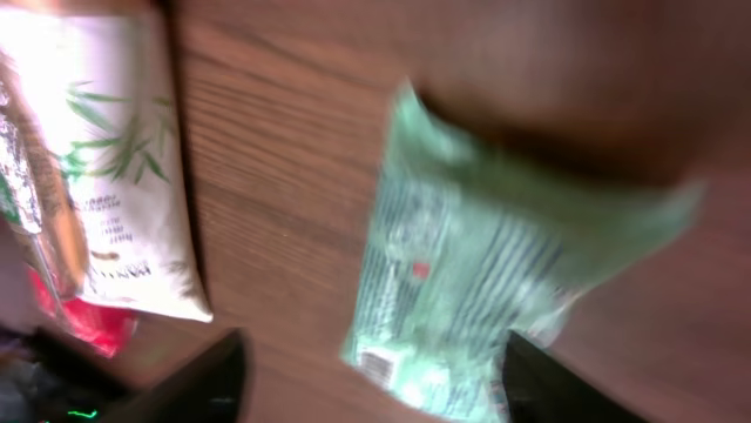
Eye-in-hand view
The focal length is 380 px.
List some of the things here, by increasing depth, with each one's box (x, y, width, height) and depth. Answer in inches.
1. light green packet: [341, 87, 361, 335]; 4.4 in
2. white packet: [0, 7, 212, 315]; 5.1 in
3. red plastic object: [28, 268, 108, 90]; 10.1 in

